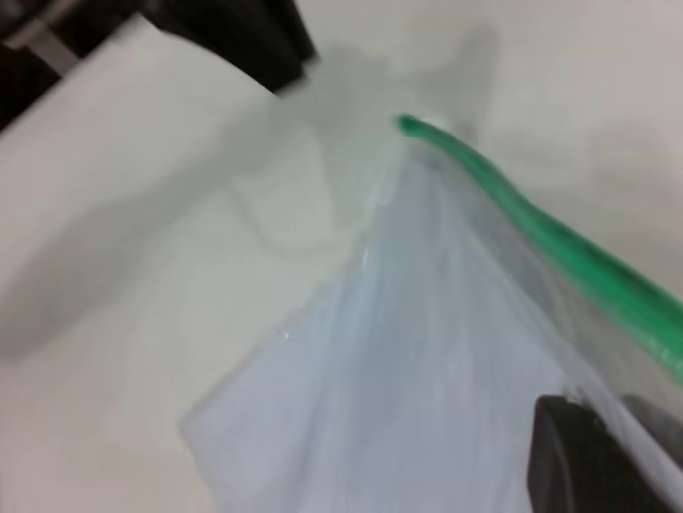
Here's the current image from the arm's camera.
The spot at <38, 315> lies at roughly 51.0 cm from the camera.
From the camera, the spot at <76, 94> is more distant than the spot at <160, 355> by 24.3 cm.
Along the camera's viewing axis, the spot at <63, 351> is 47.2 cm out.
